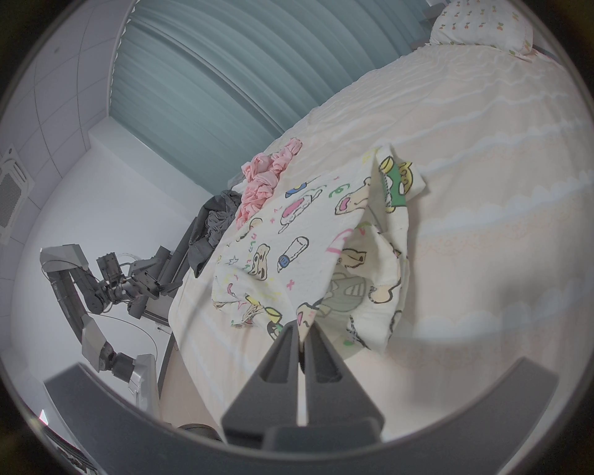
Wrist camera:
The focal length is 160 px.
### Give me the range from the camera to the spot at pixel (226, 107). Answer in cm.
It's 117.8 centimeters away.

### Give me the range from the camera to the spot at pixel (389, 334). Answer in cm.
It's 7.9 centimeters away.

### Give me the range from the camera to the spot at pixel (283, 128). Answer in cm.
It's 131.6 centimeters away.

### Give me the range from the camera to the spot at pixel (407, 138). Answer in cm.
It's 16.7 centimeters away.

### Give me the range from the camera to the spot at pixel (290, 126). Answer in cm.
It's 128.8 centimeters away.

### Give me the range from the camera to the spot at pixel (188, 291). Answer in cm.
It's 55.9 centimeters away.

### How far away does the spot at pixel (174, 170) sit from the point where this was shot? Answer in cm.
It's about 194.9 centimeters away.

